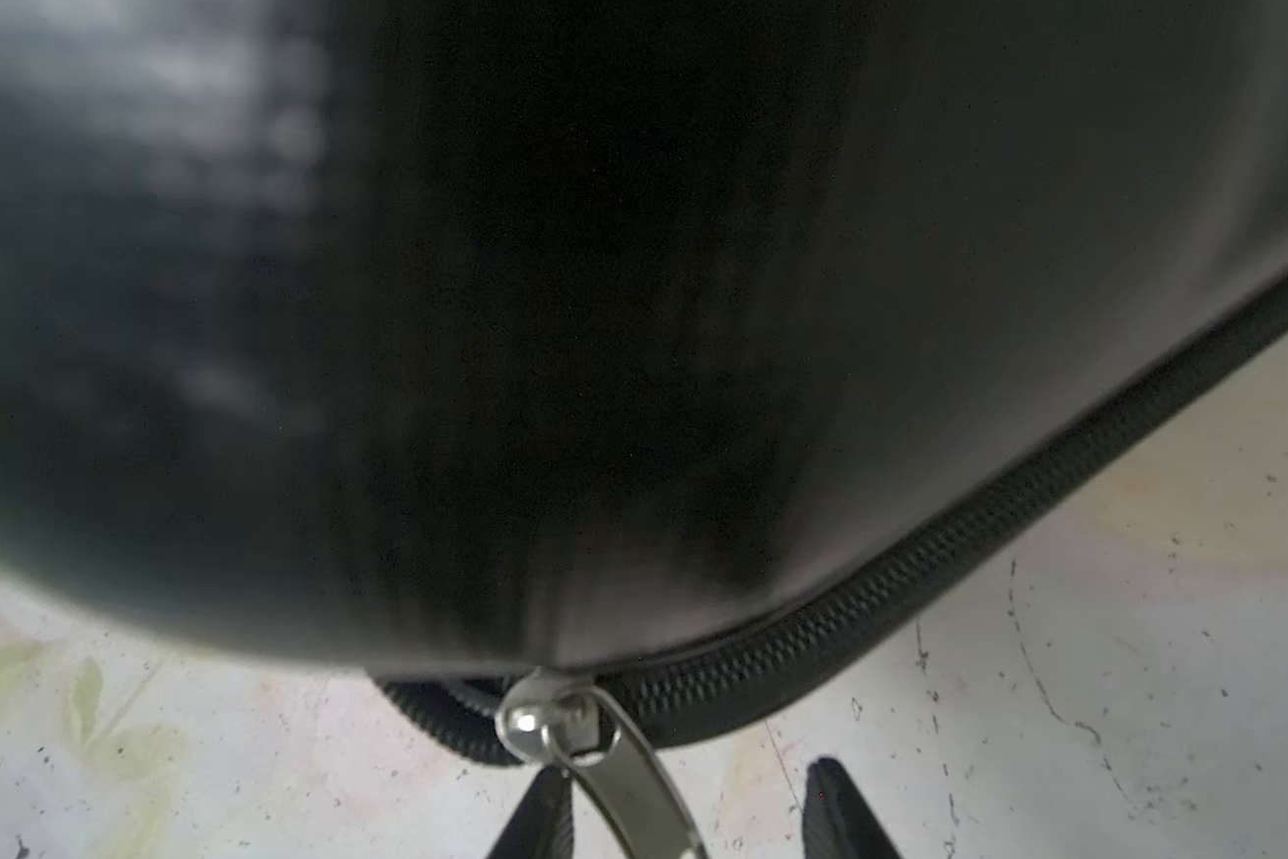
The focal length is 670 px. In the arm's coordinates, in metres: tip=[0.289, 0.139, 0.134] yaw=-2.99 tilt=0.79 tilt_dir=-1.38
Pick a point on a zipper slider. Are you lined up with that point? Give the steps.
Zipper slider: at (597, 750)
Going straight down, the gripper lands at: (682, 798)
Offset right in the image ~ -0.012 m
Offset up in the image ~ 0.007 m
Image right, in the arm's axes = (cos(yaw), sin(yaw)) = (cos(-2.99), sin(-2.99)) = (-0.989, -0.151)
Image up, in the arm's axes = (-sin(yaw), cos(yaw)) = (0.151, -0.989)
Move = offset right * image right + offset up * image up = -0.012 * (-0.989, -0.151) + 0.007 * (0.151, -0.989) = (0.013, -0.005) m
New position = tip + move = (0.289, 0.139) + (0.013, -0.005) = (0.302, 0.134) m
Length of the move = sqrt(0.013**2 + (-0.005)**2) = 0.014 m
Lined up (within 0.02 m)? 0.014 < 0.02, so yes
